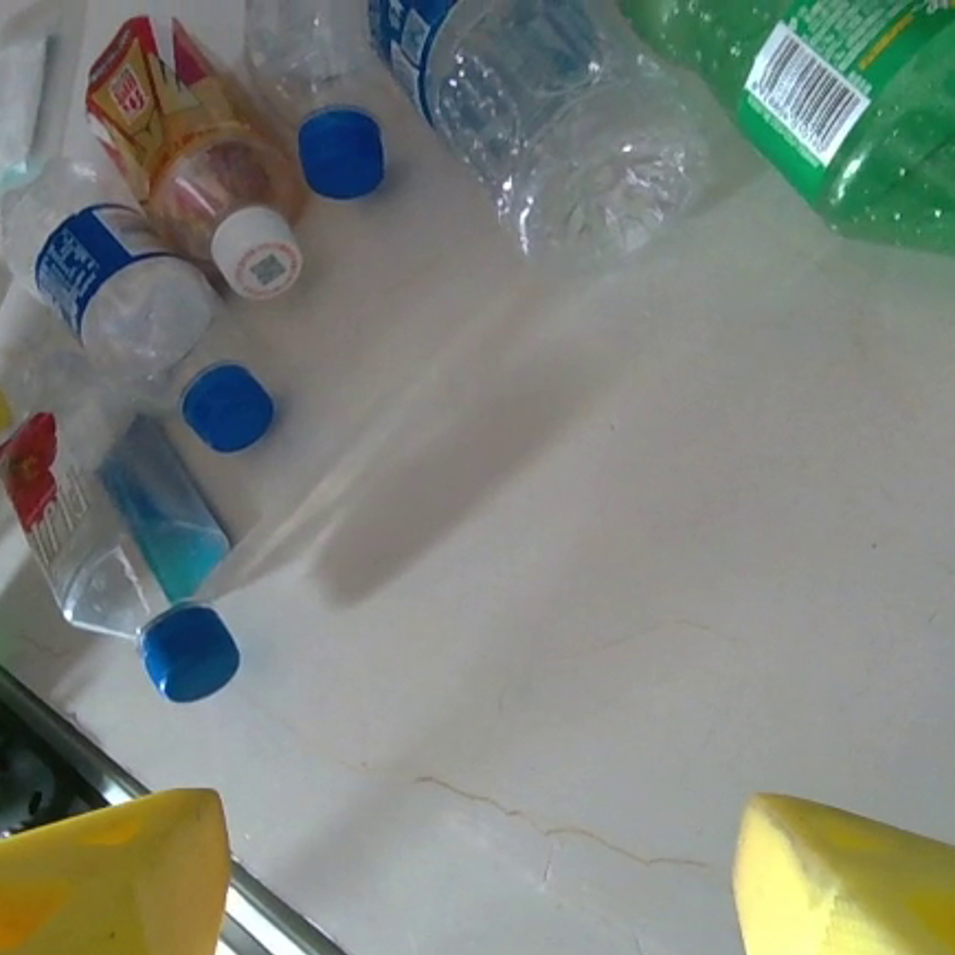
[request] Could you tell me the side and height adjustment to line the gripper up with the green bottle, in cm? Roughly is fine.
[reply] 10 right, 7 up
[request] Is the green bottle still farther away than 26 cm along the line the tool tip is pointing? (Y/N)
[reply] N.
